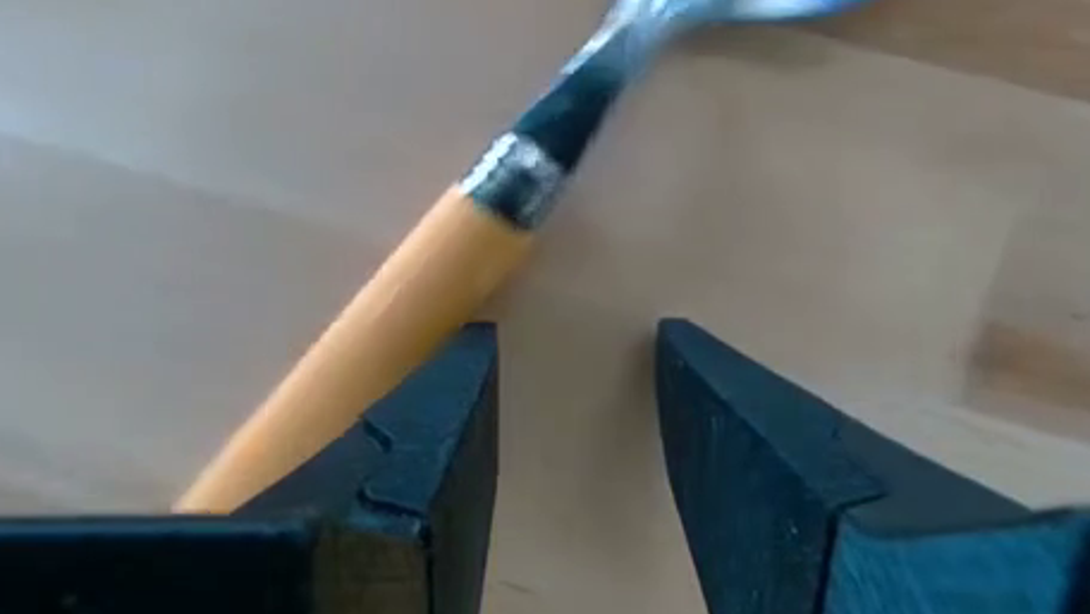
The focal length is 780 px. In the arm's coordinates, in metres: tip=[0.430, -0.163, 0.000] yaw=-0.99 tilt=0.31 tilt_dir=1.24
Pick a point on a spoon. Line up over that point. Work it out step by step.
Spoon: at (567, 146)
Where the gripper would land: (591, 339)
Offset right in the image ≈ -0.003 m
Offset up in the image ≈ 0.028 m
Image right, in the arm's axes = (cos(yaw), sin(yaw)) = (cos(-0.99), sin(-0.99)) = (0.549, -0.836)
Image up, in the arm's axes = (-sin(yaw), cos(yaw)) = (0.836, 0.549)
Move = offset right × image right + offset up × image up = -0.003 × (0.549, -0.836) + 0.028 × (0.836, 0.549) = (0.022, 0.018) m
Goal = tip + move = (0.430, -0.163) + (0.022, 0.018) = (0.452, -0.145) m
Length of the move = √(0.022² + 0.018²) = 0.028 m
Lined up before the move (within 0.02 m)? 0.028 ≥ 0.02, so no
